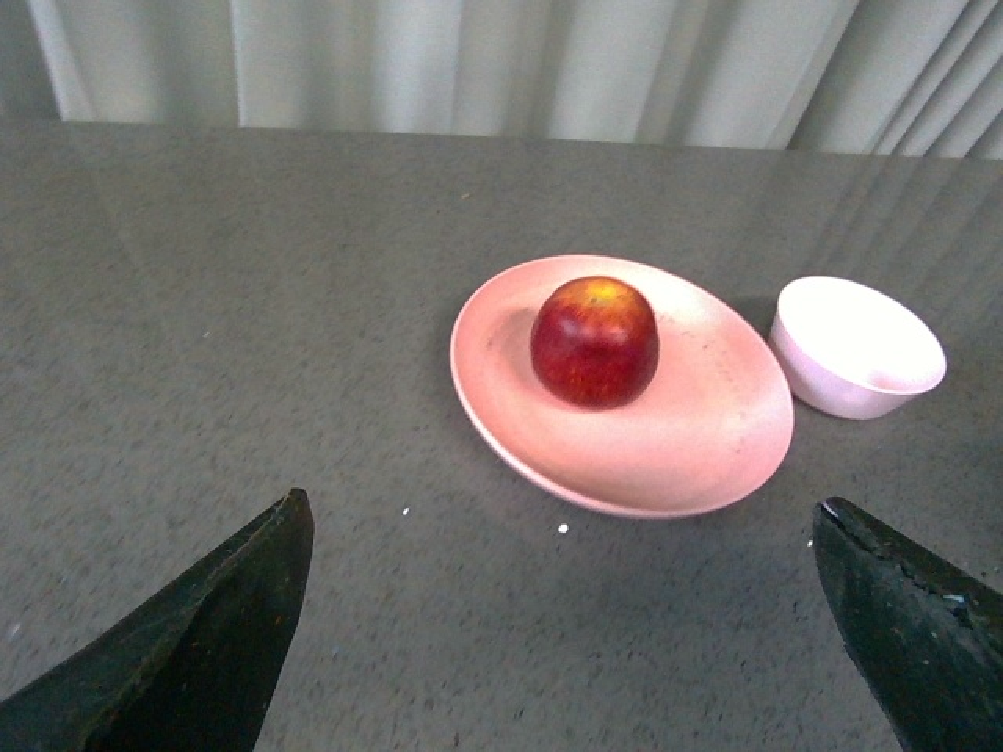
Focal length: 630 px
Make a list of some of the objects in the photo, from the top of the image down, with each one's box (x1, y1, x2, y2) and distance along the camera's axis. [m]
pink oval plate: [450, 255, 793, 519]; 0.402 m
red apple: [530, 276, 660, 409]; 0.354 m
pink bowl: [769, 276, 947, 420]; 0.474 m

